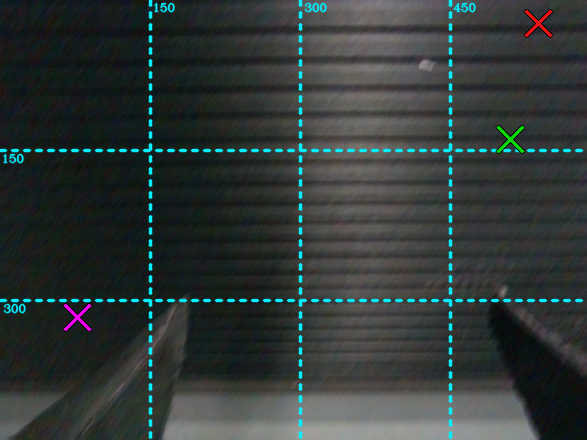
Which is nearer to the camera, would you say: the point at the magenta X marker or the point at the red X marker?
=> When the point at the magenta X marker and the point at the red X marker are compared by distance to the camera, the closer is the point at the red X marker.
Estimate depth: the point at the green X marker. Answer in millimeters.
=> The point at the green X marker lies at roughly 332 mm from the camera.
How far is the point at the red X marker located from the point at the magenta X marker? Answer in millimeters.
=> Between the point at the red X marker and the point at the magenta X marker, the distance is 530 mm.
